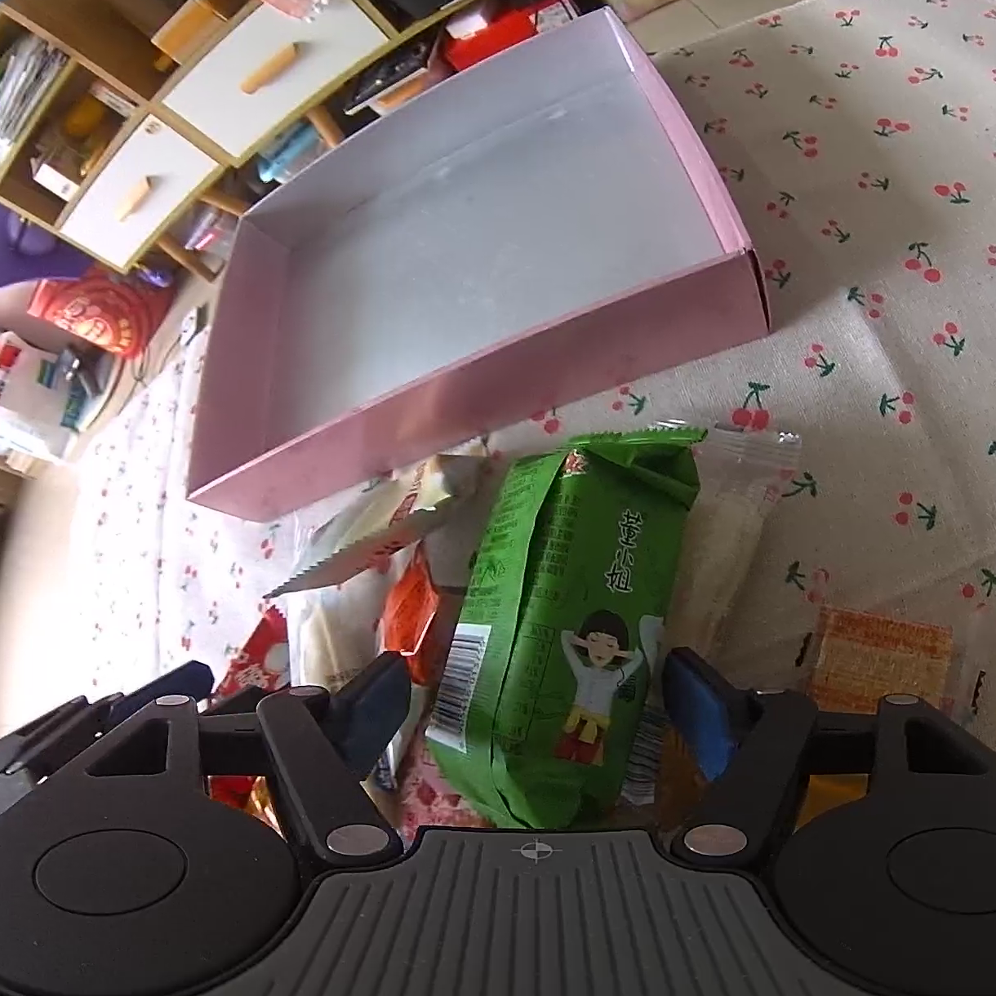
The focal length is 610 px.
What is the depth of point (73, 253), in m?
0.956
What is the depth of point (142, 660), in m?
0.318
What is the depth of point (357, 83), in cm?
84.0
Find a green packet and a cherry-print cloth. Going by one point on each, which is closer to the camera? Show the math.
Green packet: pixel (557, 642), depth: about 13.1 cm
Cherry-print cloth: pixel (965, 211), depth: about 16.3 cm
Depths: 13.1 < 16.3
Answer: green packet
